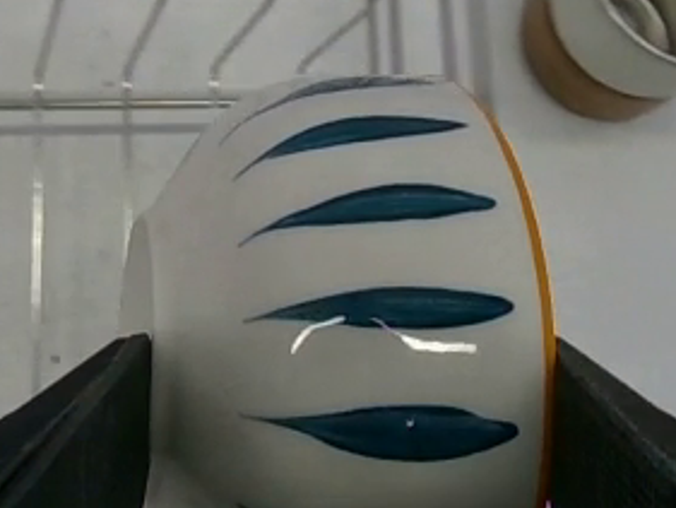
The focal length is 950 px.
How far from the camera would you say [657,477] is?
0.296ft

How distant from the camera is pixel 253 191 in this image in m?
0.139

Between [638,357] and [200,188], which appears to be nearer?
[200,188]

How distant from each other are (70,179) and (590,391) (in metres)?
0.261

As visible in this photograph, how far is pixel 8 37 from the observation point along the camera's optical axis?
34.5 centimetres

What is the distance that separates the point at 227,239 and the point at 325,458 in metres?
0.034

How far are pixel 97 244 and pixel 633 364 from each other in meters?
0.206

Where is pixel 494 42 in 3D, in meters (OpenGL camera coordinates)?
(0.062, 0.084, -0.372)

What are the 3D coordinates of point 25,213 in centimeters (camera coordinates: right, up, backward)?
(-11.1, 1.5, -33.8)

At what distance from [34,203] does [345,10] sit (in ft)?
0.450

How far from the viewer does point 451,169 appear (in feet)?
0.454

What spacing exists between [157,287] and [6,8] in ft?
0.800

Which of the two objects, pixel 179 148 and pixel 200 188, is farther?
pixel 179 148

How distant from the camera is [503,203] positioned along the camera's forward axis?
137 mm

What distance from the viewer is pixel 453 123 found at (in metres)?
0.145

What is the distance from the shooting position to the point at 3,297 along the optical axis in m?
0.333

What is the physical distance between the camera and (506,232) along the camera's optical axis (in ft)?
0.441

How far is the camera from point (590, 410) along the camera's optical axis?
116 mm

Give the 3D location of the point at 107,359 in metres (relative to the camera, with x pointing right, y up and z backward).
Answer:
(-0.033, -0.015, -0.134)

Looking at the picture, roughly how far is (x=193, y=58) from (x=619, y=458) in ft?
0.925
